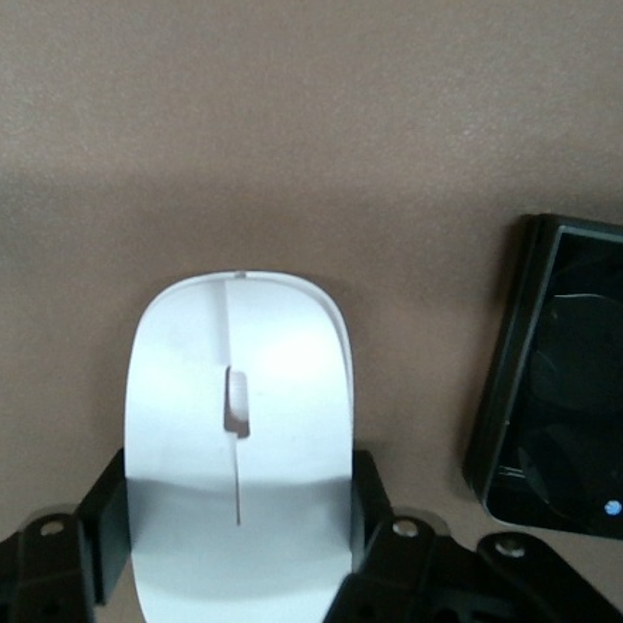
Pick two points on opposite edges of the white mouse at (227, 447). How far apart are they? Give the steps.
Actual span ≈ 5.5 cm
Opposite edges: (125, 447), (351, 447)
Apparent span = 351 − 125 = 226 px
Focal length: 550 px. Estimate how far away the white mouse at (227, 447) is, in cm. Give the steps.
Depth = focal length × actual span / apparent span = 550 × 5.5 / 226 = 13.4 cm
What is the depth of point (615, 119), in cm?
14.0
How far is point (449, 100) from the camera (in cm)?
13.9
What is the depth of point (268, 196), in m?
0.142
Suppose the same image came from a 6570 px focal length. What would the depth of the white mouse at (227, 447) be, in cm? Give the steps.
Depth = focal length × actual span / apparent span = 6570 × 5.5 / 226 = 159.9 cm
